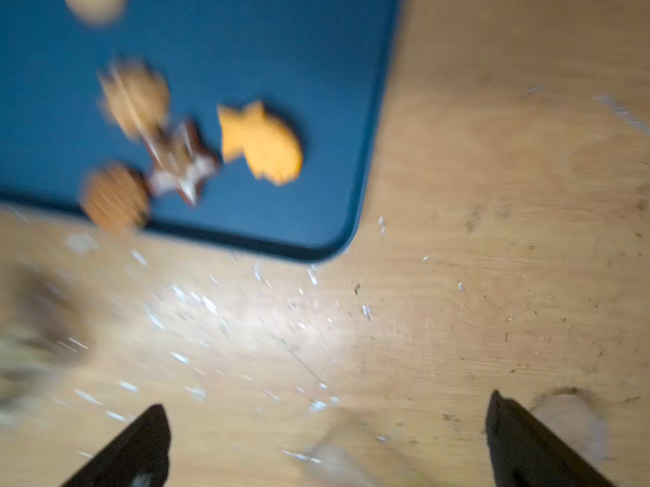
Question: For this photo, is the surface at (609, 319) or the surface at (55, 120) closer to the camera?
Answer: The surface at (55, 120).

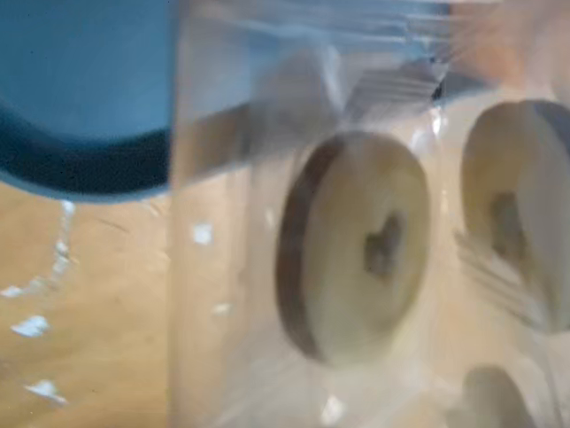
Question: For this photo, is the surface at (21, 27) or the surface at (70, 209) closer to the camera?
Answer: The surface at (21, 27).

